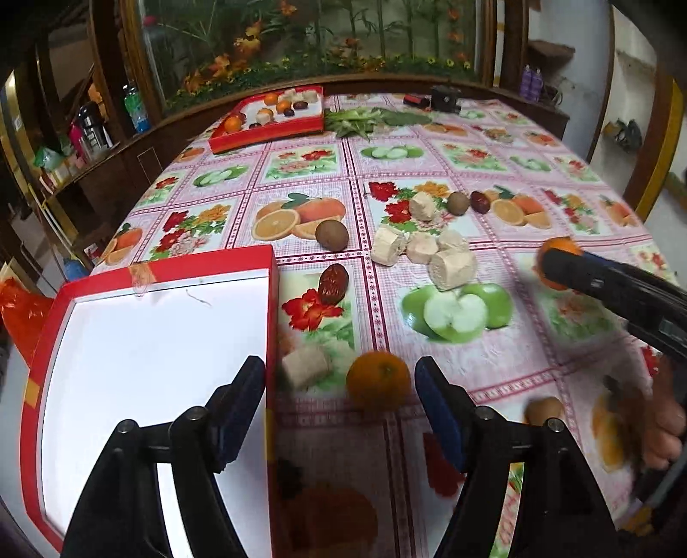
depth of the red tray at (272, 300)
Answer: About 15.9 centimetres
For this photo, is the desk at (429, 141) or point (161, 477) closer to the camera?
Answer: Point (161, 477)
From the camera, how far is point (153, 346)?
Answer: About 15.6 centimetres
